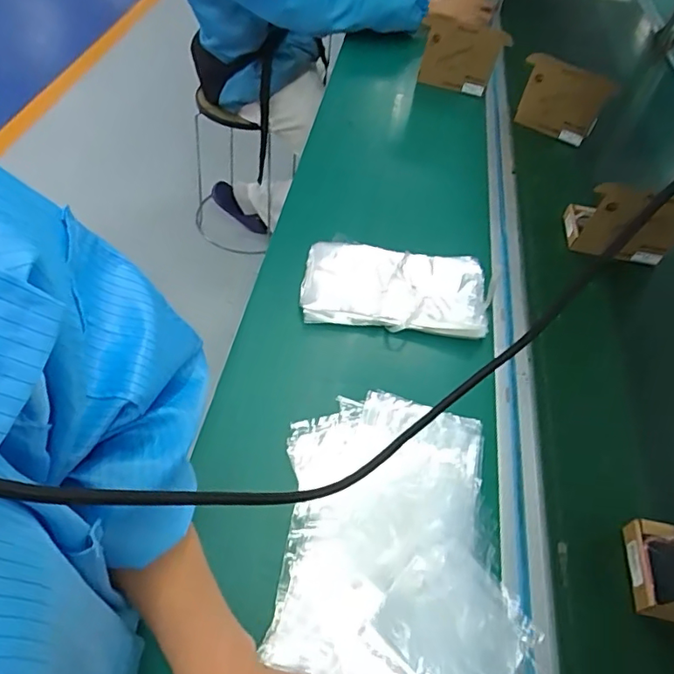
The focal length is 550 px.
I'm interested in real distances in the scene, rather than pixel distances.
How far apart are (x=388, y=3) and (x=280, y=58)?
1.318 ft

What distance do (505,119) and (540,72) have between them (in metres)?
0.093

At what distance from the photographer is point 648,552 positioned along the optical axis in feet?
1.645

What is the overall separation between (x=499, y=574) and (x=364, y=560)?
124 millimetres

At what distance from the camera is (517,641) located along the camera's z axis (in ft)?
1.477

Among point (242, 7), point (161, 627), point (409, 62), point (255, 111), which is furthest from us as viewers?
point (255, 111)

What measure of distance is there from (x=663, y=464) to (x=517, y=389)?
275 millimetres

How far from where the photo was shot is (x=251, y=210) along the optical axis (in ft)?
5.941

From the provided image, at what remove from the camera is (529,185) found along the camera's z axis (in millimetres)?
1034

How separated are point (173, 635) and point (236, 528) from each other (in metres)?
0.162

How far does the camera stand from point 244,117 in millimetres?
1475

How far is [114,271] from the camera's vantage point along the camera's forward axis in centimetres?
30.9

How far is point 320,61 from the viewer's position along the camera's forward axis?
1494 mm

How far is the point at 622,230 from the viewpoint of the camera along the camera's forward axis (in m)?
0.758

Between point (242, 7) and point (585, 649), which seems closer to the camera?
point (585, 649)

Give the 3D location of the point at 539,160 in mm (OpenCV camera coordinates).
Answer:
(379, -332, 1027)

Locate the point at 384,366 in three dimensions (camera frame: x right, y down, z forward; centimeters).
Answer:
(5.4, 3.3, 61.6)

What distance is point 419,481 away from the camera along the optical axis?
0.528 meters

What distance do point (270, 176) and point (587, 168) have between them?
0.935m

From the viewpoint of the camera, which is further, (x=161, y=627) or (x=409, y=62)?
(x=409, y=62)

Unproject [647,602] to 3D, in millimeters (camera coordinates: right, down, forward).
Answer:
(272, 233, 479)

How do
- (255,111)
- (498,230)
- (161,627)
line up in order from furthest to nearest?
1. (255,111)
2. (498,230)
3. (161,627)
